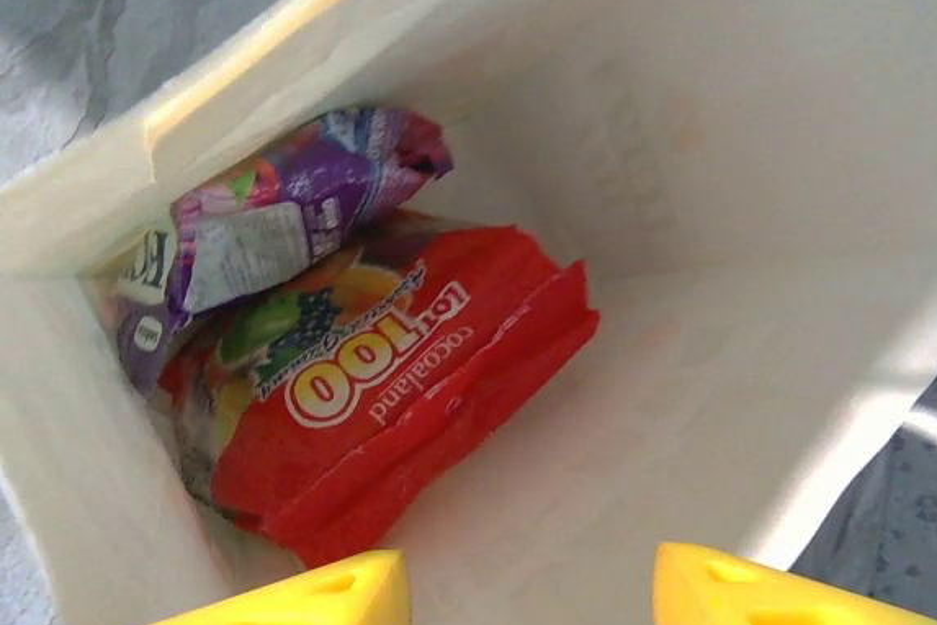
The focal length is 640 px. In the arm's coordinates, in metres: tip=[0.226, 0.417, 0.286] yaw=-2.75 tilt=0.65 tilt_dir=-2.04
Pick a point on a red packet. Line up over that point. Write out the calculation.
Red packet: at (393, 385)
Where the gripper would land: (326, 433)
Gap right in the picture ≈ 0.020 m
Gap up in the picture ≈ 0.015 m
Picture right, in the arm's axes = (cos(yaw), sin(yaw)) = (cos(-2.75), sin(-2.75)) = (-0.924, -0.382)
Picture up, in the arm's axes = (-sin(yaw), cos(yaw)) = (0.382, -0.924)
Move = gap right * picture right + gap up * picture up = 0.020 * (-0.924, -0.382) + 0.015 * (0.382, -0.924) = (-0.013, -0.022) m
New position = tip + move = (0.226, 0.417) + (-0.013, -0.022) = (0.213, 0.395) m
Distance to move = sqrt((-0.013)^2 + (-0.022)^2) = 0.026 m
Lined up to begin with (within 0.02 m)? 0.026 >= 0.02, so no
